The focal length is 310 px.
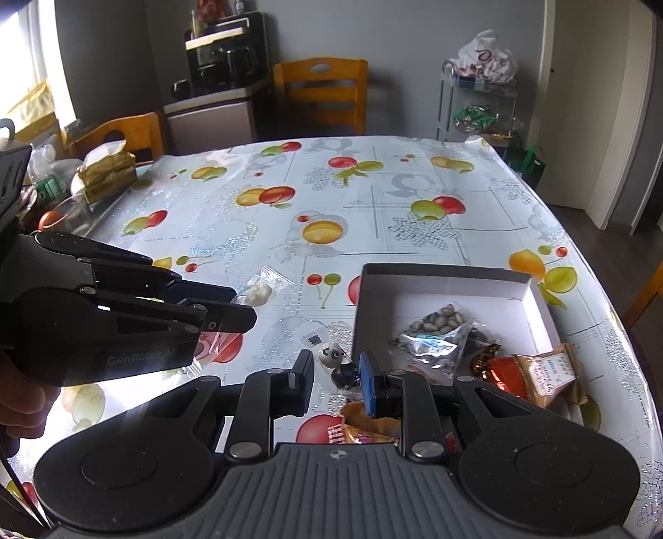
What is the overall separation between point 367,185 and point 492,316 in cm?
31.0

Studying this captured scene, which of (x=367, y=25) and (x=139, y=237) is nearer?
(x=139, y=237)

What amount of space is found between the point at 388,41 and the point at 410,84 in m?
0.244

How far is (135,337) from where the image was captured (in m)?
0.101

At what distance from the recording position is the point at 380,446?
0.190ft

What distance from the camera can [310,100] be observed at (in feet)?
4.125

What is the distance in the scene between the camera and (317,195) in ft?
1.608

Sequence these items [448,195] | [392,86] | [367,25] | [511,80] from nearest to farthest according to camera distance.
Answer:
1. [448,195]
2. [511,80]
3. [367,25]
4. [392,86]

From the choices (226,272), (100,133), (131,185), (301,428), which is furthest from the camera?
(100,133)

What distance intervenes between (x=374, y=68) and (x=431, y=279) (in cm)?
135.1

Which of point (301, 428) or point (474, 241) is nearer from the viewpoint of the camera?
point (301, 428)

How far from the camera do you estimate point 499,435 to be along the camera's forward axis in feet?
0.183

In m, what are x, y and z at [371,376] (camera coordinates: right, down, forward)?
(0.011, 0.032, 0.103)

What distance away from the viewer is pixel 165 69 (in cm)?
117.2

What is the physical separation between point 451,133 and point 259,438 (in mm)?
1521

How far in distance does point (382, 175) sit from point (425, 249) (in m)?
0.214

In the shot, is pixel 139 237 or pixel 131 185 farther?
pixel 131 185

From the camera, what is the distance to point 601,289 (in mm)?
266

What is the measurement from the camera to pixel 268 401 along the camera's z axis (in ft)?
0.252

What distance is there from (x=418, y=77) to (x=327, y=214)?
1233mm

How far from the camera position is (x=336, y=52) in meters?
1.153

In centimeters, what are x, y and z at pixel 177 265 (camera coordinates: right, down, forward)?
(-22.4, -2.6, 38.9)

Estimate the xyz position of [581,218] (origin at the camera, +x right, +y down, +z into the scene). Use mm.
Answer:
(1833, -493, 1755)
